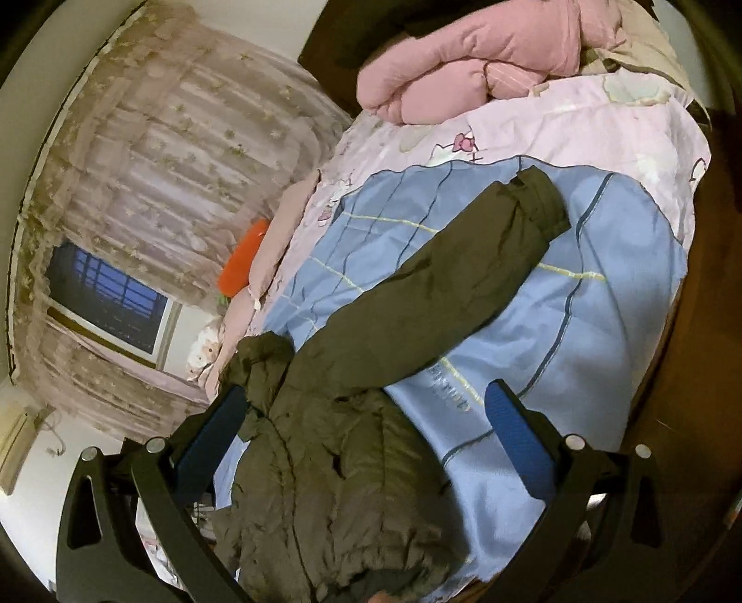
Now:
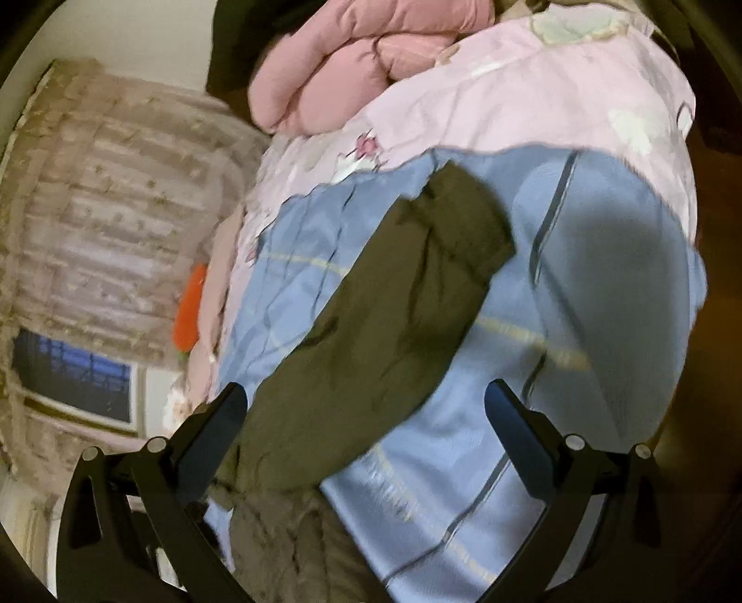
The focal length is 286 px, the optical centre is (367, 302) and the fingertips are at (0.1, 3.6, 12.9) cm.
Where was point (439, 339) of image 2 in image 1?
[513, 272]
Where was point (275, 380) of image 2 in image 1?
[355, 306]
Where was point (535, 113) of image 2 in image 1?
[592, 147]
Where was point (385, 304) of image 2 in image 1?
[481, 243]
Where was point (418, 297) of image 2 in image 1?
[506, 239]
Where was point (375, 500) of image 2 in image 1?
[439, 397]
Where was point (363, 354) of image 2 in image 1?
[459, 274]
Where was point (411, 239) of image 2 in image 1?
[505, 205]
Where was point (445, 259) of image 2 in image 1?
[527, 219]
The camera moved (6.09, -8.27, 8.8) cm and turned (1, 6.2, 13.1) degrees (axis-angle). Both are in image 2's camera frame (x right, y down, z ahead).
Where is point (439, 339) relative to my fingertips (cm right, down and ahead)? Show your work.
Same point in image 1: (513, 272)
Lens distortion: too large to triangulate
Depth ≈ 19.0 cm
Right of the camera = (x - centre x) · depth / focal length = (439 - 367) · 19.0 / 286 = 4.8 cm
Down from the camera = (y - centre y) · depth / focal length = (339 - 302) · 19.0 / 286 = 2.5 cm
From the fingertips = (right, down, depth) - fingertips = (4.8, 2.5, 19.0) - (0.1, 3.6, 12.9) = (4.7, -1.1, 6.1) cm
If I closed now, would that point be between the fingertips? no
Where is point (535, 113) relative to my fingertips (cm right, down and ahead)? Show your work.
Same point in image 1: (592, 147)
Lens distortion: too large to triangulate
Depth ≈ 15.5 cm
Right of the camera ≈ 12.9 cm
Down from the camera ≈ -14.5 cm
From the fingertips = (right, down, depth) - fingertips = (12.9, -14.5, 15.5) - (0.1, 3.6, 12.9) = (12.8, -18.1, 2.6) cm
If I closed now, would that point be between the fingertips? no
